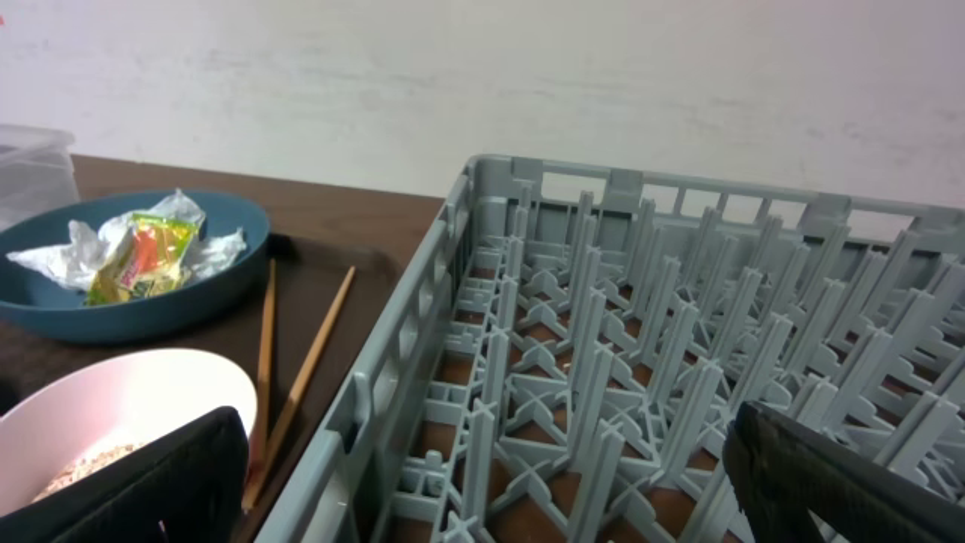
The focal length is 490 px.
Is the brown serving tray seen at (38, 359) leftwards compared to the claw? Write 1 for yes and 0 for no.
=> 1
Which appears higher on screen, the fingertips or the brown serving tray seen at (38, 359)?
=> the brown serving tray seen at (38, 359)
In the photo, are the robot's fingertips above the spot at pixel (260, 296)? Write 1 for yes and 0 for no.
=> 0
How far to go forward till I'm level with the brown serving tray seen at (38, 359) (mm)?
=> 203mm
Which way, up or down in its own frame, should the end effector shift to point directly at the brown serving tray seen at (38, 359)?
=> down
